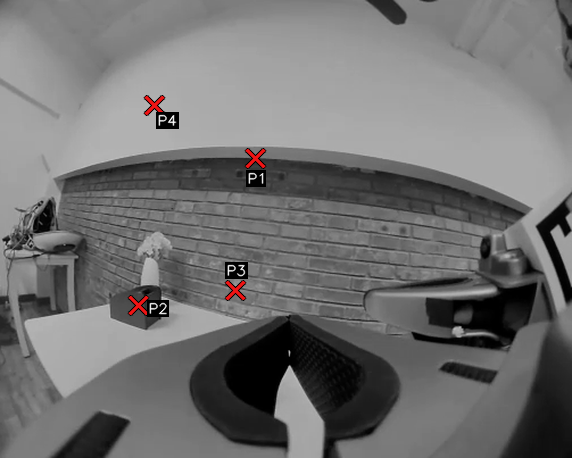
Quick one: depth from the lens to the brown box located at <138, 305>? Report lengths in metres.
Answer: The depth of the brown box located at <138, 305> is 0.406 meters.
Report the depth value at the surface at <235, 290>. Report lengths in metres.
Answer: The surface at <235, 290> has a depth from the camera of 0.672 meters.
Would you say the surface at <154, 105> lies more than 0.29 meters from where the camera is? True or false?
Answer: True.
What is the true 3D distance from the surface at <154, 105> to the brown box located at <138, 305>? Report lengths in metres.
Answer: distance from the surface at <154, 105> to the brown box located at <138, 305> is roughly 1.029 meters
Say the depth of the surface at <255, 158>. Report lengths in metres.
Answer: The scene depth at the surface at <255, 158> is 0.731 meters.
